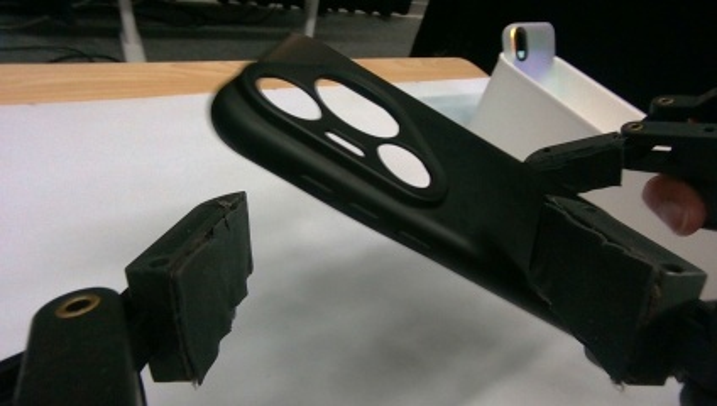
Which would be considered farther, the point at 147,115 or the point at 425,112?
the point at 147,115

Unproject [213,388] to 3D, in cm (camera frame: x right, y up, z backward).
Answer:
(-7.3, -9.3, -18.4)

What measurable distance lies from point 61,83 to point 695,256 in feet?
1.782

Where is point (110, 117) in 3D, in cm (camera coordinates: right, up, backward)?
(-20.1, 7.0, -29.5)

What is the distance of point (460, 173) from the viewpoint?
0.122 meters

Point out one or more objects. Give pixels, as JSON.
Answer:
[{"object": "case", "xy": [406, 186]}]

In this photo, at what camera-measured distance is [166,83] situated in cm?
37.9

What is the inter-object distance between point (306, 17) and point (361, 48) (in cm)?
45.5

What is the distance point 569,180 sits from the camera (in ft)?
0.535

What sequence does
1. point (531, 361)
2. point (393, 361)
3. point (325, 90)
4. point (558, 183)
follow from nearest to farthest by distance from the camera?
point (558, 183) < point (393, 361) < point (531, 361) < point (325, 90)

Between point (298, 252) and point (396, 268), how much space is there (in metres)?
0.071

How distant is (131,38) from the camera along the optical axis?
142.3 centimetres

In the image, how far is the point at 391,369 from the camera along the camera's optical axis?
214 millimetres

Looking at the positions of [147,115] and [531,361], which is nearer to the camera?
[531,361]

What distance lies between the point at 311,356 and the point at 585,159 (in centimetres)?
17.0

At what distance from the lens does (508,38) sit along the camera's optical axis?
35.4 centimetres

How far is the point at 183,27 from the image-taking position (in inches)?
66.88

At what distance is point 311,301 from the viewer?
23.0 centimetres
